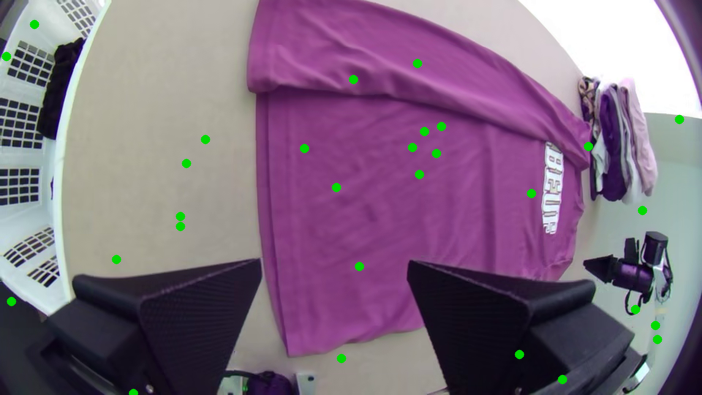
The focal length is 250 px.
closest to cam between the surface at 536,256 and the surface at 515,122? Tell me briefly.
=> The surface at 515,122, by the look of it.
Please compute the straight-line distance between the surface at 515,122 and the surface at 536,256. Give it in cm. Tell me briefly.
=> About 24.3 cm.
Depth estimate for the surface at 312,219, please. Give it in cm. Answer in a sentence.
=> It's roughly 22.7 cm from the lens.
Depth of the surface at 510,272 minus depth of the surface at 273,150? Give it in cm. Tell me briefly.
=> Around 10.6 cm deeper.
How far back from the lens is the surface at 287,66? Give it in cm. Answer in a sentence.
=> I'd estimate 19.0 cm.
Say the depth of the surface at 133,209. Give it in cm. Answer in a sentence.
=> Its depth is about 18.3 cm.
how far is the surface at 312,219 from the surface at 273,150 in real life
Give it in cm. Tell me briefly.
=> About 7.1 cm.
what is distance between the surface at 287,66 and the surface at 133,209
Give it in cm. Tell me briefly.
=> Close to 19.3 cm.
